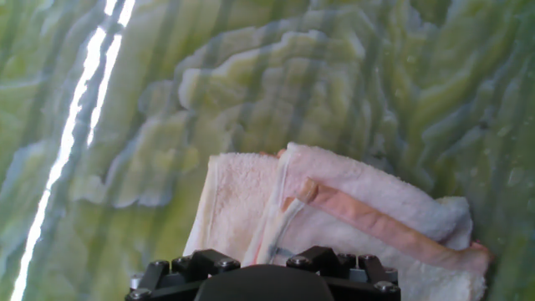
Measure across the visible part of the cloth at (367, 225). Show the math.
True size ≈ 16.1 cm
Endpoints: (258, 202), (486, 250)
Apparent size = √((486 - 258)² + (250 - 202)²) = 233 px
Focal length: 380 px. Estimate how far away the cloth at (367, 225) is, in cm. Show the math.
Distance from the camera = focal length · true size / apparent size = 380 · 16.1 / 233 = 26.3 cm
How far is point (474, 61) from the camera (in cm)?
29.1
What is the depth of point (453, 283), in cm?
25.1
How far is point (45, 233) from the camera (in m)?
0.30
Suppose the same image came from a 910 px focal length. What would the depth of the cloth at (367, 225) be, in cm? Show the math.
Distance from the camera = focal length · true size / apparent size = 910 · 16.1 / 233 = 62.9 cm
